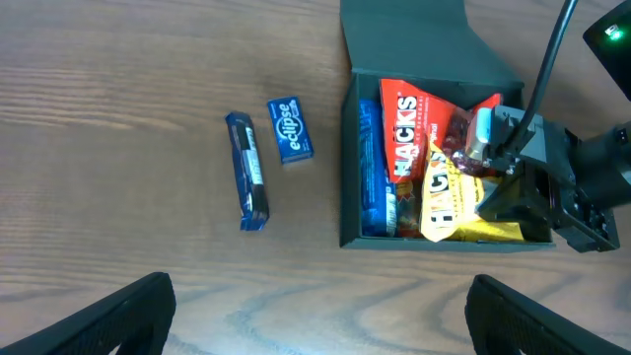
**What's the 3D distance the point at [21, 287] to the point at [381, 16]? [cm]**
It's about 54.5 cm.

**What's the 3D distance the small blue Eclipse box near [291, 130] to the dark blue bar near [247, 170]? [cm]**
It's about 7.1 cm.

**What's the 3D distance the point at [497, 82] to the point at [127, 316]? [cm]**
It's about 40.6 cm.

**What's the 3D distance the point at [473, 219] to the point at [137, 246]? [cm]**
It's about 34.6 cm.

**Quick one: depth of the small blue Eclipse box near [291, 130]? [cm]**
Around 37.8 cm.

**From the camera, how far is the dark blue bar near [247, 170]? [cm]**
Close to 35.0 cm.

